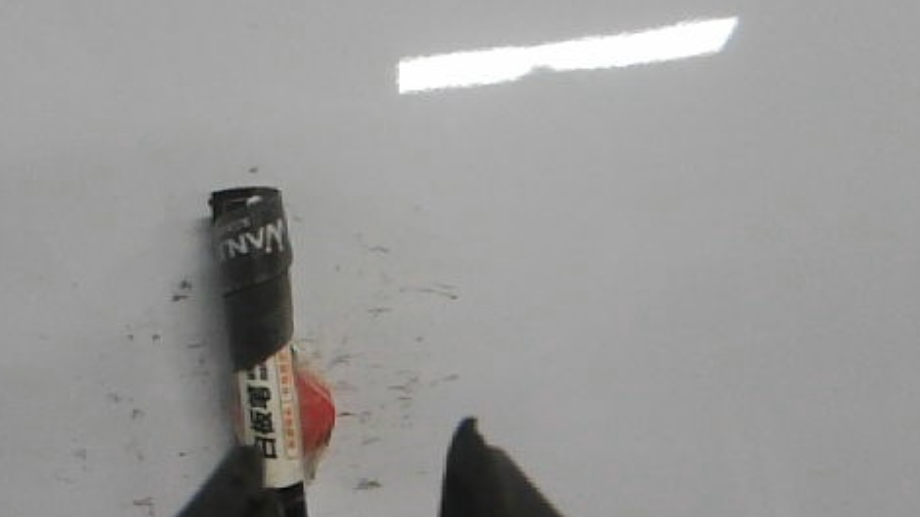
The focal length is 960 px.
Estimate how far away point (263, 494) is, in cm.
10.7
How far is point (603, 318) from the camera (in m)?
0.286
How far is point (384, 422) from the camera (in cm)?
28.8
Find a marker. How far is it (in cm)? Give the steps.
Pixel: (247, 214)
Edges: (239, 432), (301, 424)
Apparent span = √((301 - 239)² + (432 - 424)²) = 63 px
Real span ≈ 1.7 cm
Depth = focal length · real span / apparent span = 960 · 1.7 / 63 = 25.9 cm
